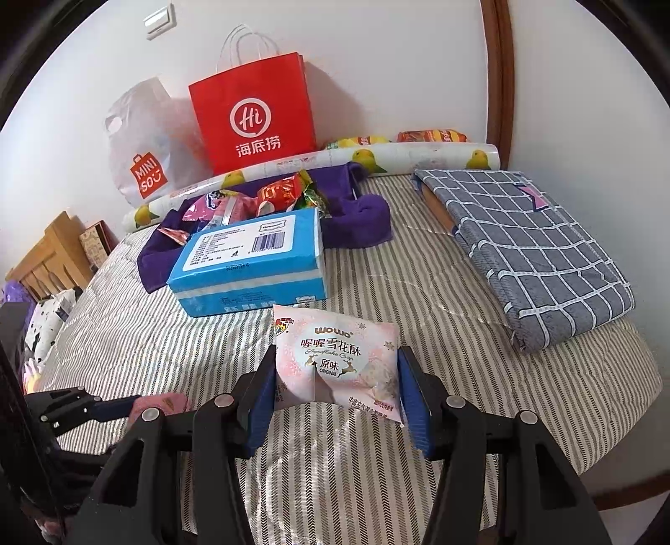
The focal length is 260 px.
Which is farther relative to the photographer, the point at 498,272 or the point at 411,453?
the point at 498,272

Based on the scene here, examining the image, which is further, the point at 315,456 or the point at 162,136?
the point at 162,136

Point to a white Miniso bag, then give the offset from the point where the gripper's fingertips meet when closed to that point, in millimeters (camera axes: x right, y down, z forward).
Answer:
(147, 151), offset (-409, -318, 244)

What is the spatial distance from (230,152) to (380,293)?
440 millimetres

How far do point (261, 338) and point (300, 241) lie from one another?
93 millimetres

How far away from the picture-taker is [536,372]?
158mm

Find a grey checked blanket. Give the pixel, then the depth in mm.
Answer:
(532,247), 233 mm

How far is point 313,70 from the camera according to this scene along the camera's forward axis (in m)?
0.424

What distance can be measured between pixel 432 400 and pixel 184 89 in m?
0.721

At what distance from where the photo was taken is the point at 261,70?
0.336 m

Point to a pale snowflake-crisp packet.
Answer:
[335, 356]

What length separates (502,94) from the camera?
41.1 cm

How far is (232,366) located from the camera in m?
0.202

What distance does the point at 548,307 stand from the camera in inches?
6.83

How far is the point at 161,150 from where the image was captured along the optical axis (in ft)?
1.264

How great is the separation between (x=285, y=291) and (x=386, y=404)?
0.158m

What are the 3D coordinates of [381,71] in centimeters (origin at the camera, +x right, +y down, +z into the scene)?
(9.3, -48.5, 43.2)

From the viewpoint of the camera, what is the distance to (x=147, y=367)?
0.204 m

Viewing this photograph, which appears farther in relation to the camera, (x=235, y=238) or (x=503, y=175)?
(x=503, y=175)

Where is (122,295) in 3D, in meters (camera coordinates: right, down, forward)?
(-0.347, 0.017, 0.301)
